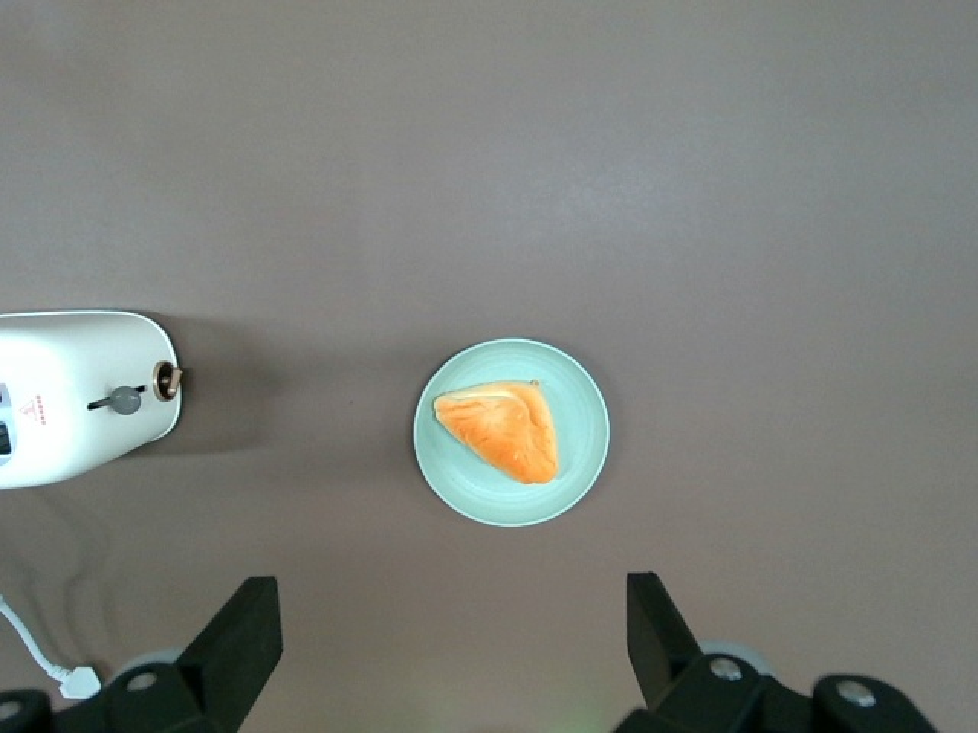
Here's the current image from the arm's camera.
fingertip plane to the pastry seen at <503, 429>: 16 inches
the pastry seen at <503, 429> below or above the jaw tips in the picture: above
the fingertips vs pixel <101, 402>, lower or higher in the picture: lower
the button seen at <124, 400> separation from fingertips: 18 inches
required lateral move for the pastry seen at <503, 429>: right
